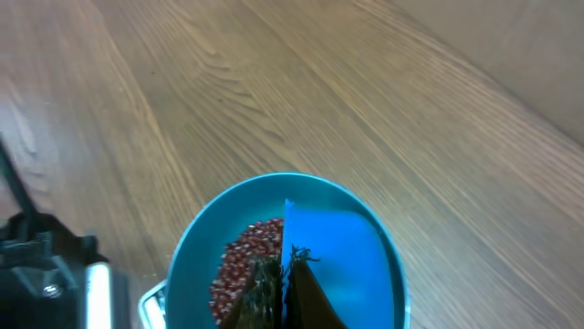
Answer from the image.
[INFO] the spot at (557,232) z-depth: 28.6 cm
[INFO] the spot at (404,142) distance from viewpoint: 34.5 cm
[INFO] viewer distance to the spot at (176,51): 45.2 cm
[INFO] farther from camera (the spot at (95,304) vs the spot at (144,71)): The spot at (144,71)
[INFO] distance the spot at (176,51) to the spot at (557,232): 52.2 cm
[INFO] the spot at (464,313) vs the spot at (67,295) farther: The spot at (464,313)
